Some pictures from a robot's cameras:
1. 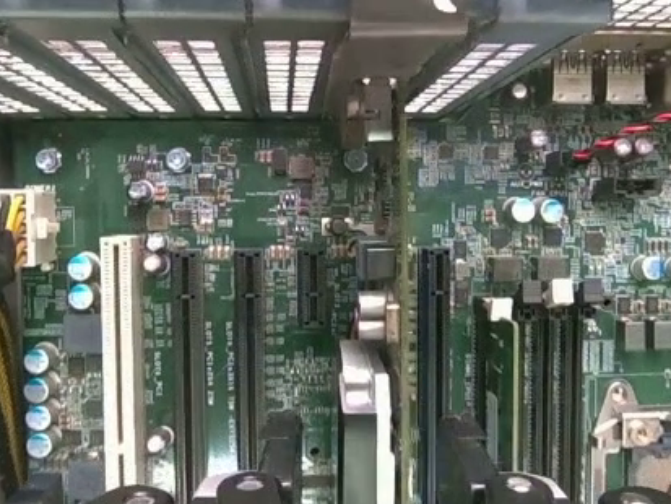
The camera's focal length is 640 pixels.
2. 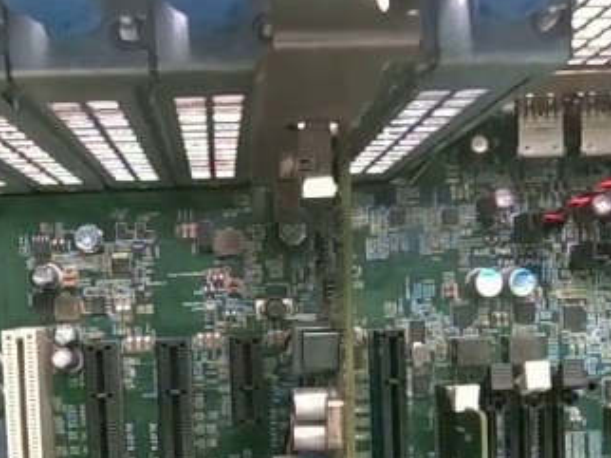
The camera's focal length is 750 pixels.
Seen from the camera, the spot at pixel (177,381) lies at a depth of 21.2 centimeters.
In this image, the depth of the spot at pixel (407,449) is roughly 21.6 centimeters.
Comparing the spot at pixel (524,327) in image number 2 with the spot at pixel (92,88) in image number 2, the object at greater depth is the spot at pixel (524,327) in image number 2.
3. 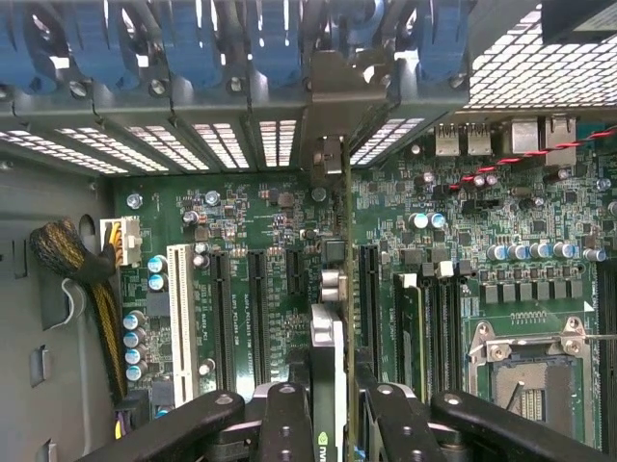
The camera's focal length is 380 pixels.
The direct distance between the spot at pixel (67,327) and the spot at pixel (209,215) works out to 8.6 centimeters.
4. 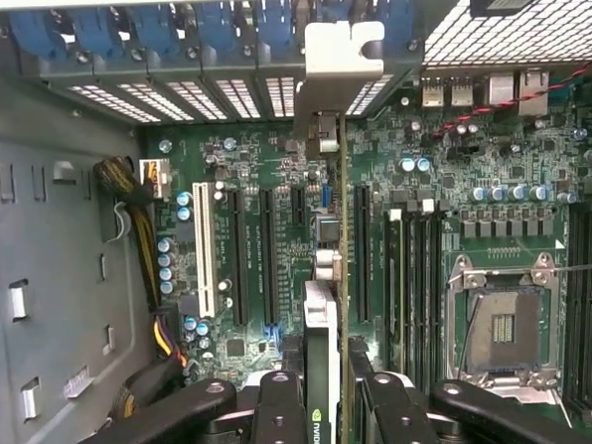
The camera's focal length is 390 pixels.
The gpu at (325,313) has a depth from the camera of 14.0 centimeters.
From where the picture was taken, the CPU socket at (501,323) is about 26.3 centimeters away.
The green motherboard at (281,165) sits 25.8 centimeters from the camera.
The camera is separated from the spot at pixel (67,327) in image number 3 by 16.9 centimeters.
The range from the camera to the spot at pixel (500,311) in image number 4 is 26.1 centimeters.
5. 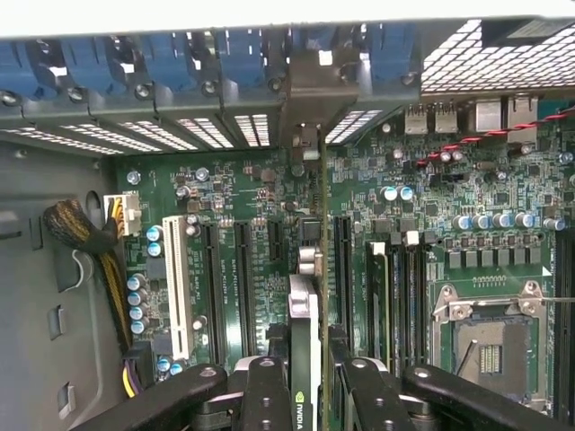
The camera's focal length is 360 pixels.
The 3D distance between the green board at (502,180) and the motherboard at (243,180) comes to 15.8 centimeters.
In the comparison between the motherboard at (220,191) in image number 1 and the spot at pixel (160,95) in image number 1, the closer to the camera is the spot at pixel (160,95) in image number 1.
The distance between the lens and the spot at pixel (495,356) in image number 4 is 26.3 centimeters.
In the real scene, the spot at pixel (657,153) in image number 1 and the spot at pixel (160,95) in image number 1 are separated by 16.9 centimeters, point to point.
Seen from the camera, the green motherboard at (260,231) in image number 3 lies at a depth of 21.3 centimeters.
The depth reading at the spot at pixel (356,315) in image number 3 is 21.4 centimeters.
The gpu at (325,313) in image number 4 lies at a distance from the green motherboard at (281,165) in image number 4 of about 13.9 centimeters.
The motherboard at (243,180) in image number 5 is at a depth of 22.0 centimeters.
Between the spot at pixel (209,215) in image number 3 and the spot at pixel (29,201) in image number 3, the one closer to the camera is the spot at pixel (29,201) in image number 3.
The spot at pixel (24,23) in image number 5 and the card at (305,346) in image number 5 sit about 13.0 centimeters from each other.
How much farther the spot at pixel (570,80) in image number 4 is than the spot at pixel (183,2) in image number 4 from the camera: 13.3 centimeters.
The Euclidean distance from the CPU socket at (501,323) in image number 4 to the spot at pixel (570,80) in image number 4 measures 16.2 centimeters.
